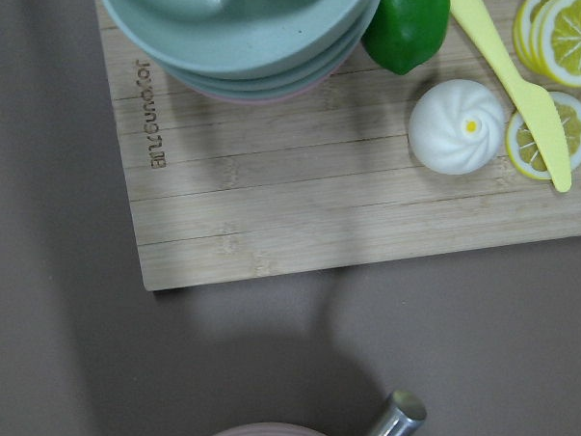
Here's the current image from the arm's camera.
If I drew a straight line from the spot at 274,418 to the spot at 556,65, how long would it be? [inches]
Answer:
12.4
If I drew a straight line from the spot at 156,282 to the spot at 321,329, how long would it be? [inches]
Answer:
4.8
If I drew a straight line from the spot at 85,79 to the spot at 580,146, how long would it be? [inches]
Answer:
13.4
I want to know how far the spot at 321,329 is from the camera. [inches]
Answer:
12.9
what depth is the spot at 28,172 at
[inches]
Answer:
12.2
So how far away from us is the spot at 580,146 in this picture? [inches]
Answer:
11.9
